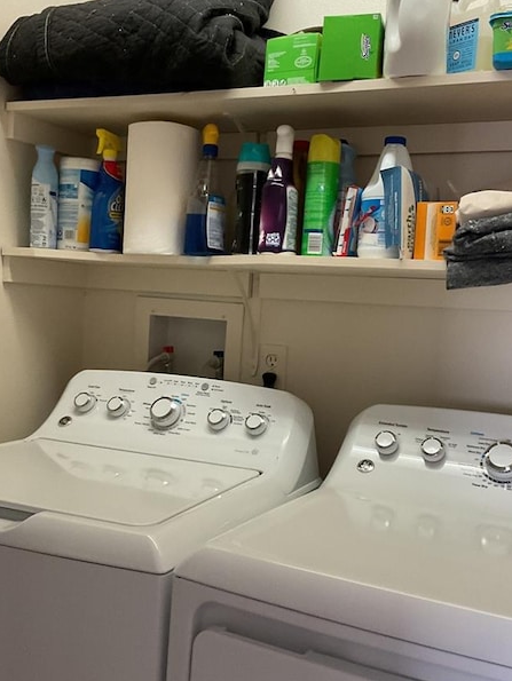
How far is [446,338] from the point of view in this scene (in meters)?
1.55

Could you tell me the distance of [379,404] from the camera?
147cm

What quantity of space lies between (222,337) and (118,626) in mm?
911

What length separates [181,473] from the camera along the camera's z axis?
1335mm

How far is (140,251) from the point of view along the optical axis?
152 centimetres

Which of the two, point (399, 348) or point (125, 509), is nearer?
point (125, 509)

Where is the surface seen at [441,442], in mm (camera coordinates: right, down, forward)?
(329, 181, 1339)

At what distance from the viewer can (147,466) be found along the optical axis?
4.52 feet

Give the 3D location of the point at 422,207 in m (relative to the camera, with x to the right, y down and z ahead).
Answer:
(0.29, -0.23, 1.32)

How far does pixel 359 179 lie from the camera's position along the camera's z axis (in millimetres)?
1619

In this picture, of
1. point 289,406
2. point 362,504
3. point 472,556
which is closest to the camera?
point 472,556

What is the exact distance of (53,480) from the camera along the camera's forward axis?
1.27 m

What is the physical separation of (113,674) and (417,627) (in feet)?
1.36

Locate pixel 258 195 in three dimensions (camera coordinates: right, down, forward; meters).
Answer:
(0.00, -0.28, 1.48)

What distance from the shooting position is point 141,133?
5.06 ft

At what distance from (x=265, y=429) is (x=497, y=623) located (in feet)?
2.32

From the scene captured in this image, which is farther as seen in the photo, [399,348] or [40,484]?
[399,348]

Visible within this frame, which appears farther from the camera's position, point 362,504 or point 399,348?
point 399,348

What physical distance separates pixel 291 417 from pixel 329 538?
1.46ft

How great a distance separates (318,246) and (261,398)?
32cm

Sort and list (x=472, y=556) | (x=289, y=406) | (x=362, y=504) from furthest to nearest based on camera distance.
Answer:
(x=289, y=406)
(x=362, y=504)
(x=472, y=556)

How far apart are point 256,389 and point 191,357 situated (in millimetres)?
382

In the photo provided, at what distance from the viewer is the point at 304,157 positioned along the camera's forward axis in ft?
5.01
